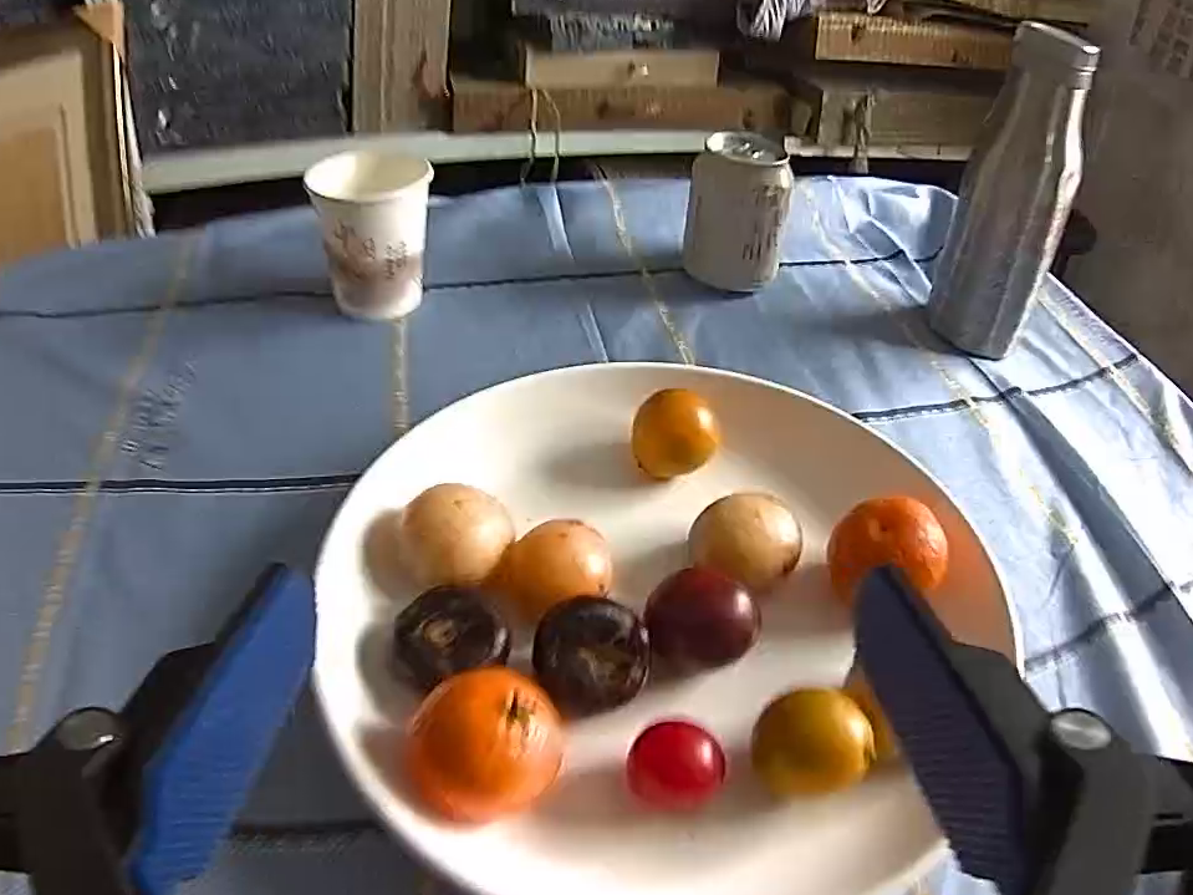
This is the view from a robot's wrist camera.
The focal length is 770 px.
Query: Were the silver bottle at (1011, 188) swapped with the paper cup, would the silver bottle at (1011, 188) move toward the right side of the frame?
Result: no
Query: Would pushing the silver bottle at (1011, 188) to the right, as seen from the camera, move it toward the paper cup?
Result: no
